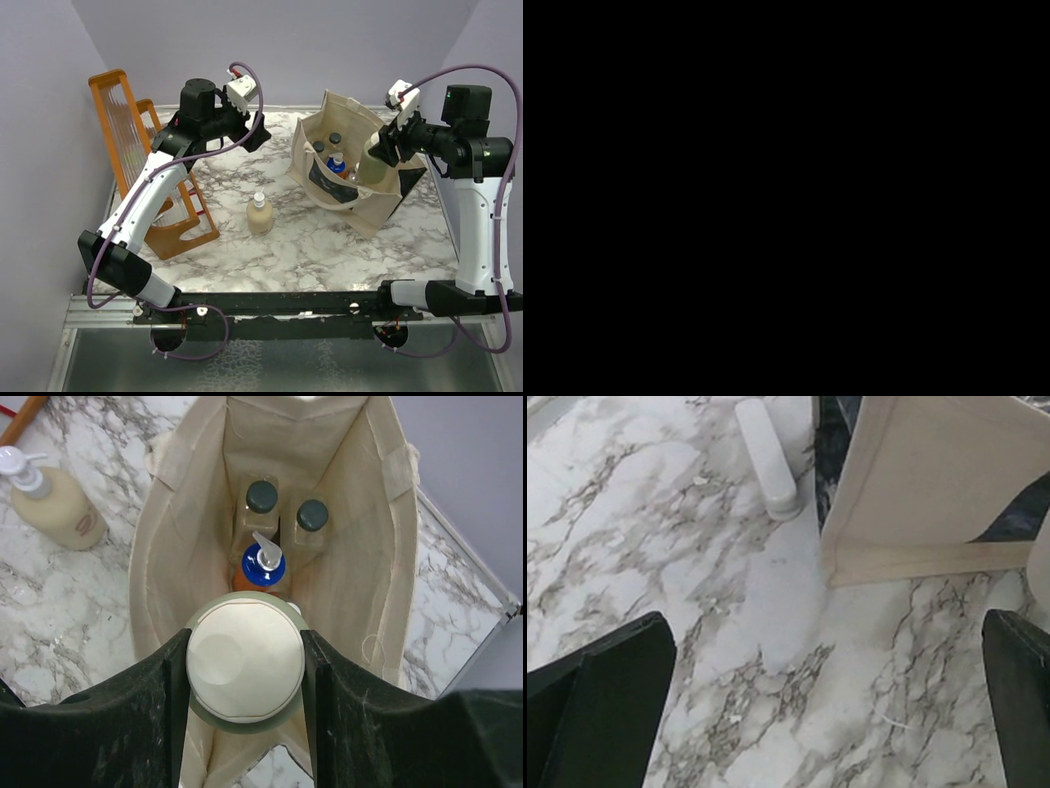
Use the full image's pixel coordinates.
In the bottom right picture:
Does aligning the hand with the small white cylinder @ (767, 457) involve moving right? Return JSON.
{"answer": false}

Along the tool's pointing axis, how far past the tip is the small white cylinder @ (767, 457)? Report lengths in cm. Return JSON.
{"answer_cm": 29.8}

